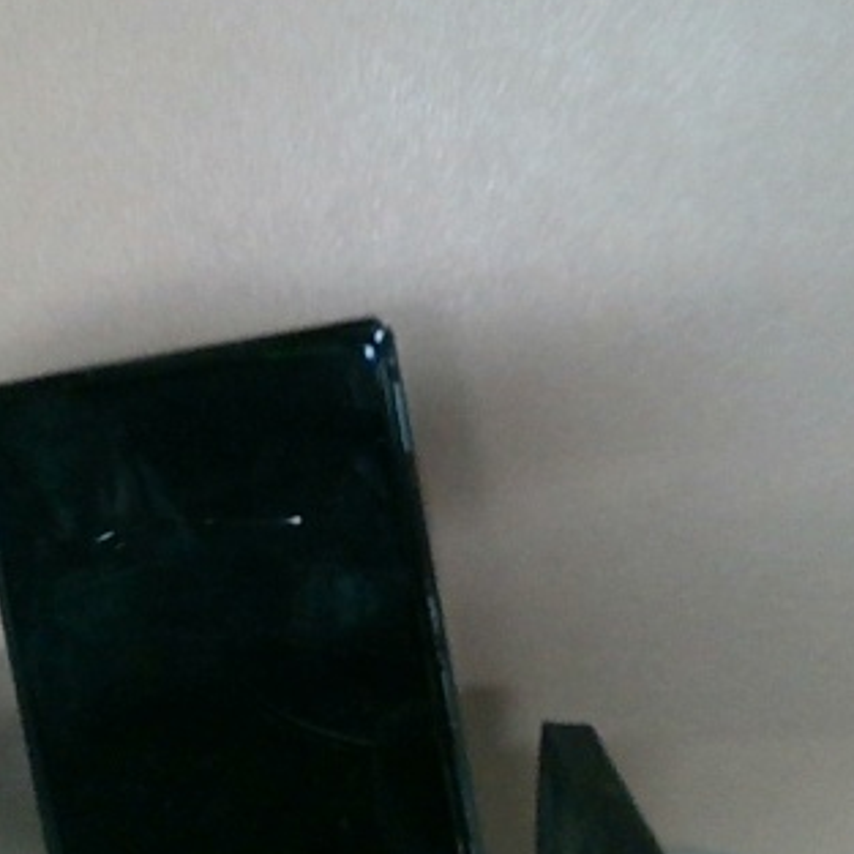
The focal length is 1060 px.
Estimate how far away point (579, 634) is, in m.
0.18
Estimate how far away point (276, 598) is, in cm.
16.1
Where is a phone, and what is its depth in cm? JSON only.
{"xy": [205, 533], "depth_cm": 16.1}
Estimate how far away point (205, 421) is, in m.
0.16
